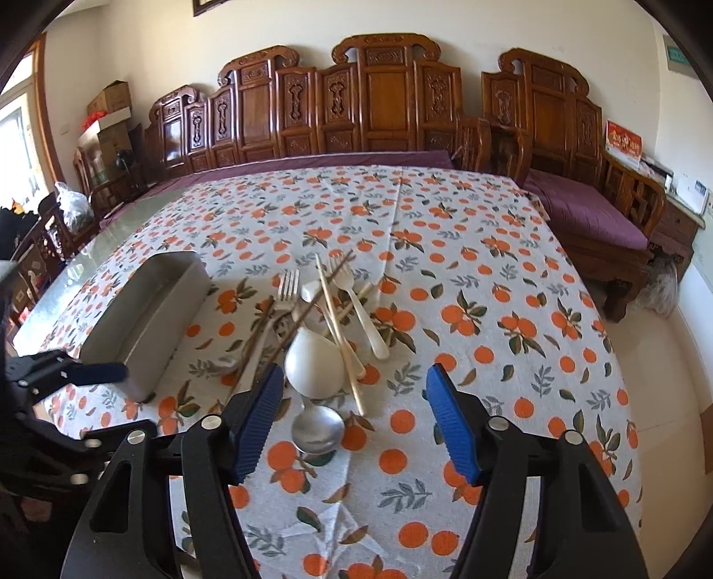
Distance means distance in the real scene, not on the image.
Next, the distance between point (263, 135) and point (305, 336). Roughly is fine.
142 centimeters
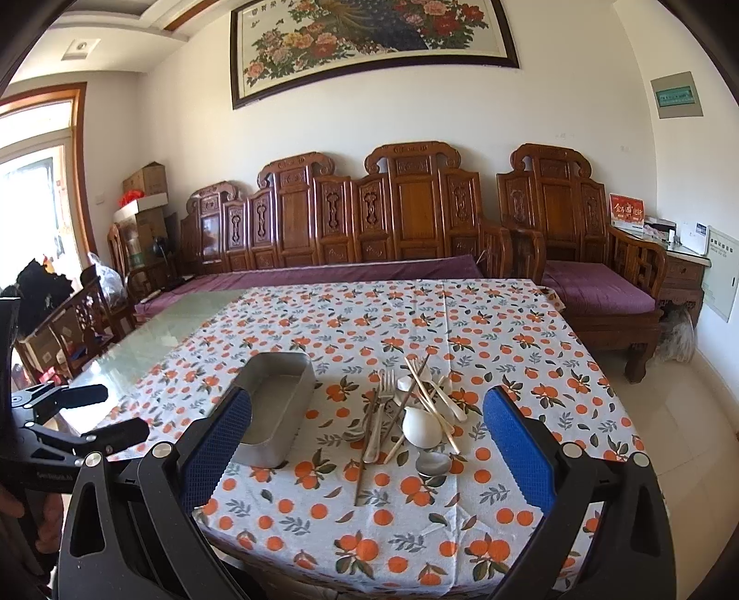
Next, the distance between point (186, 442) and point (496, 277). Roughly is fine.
113 centimeters
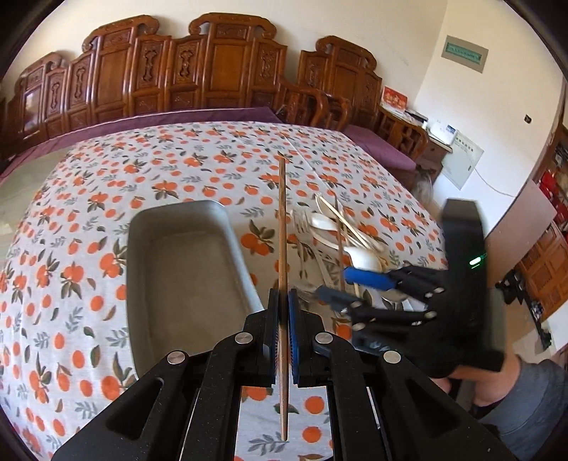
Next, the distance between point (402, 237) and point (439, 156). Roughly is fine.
156 centimeters
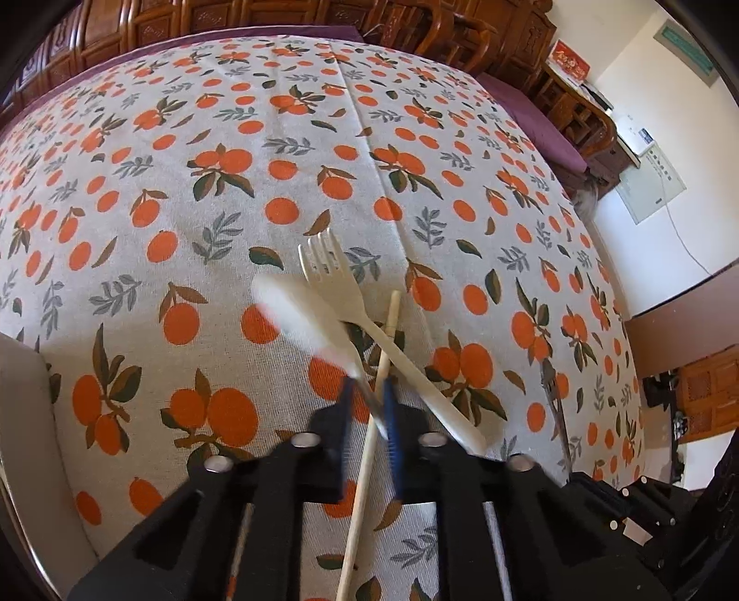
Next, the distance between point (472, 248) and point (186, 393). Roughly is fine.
20 centimeters
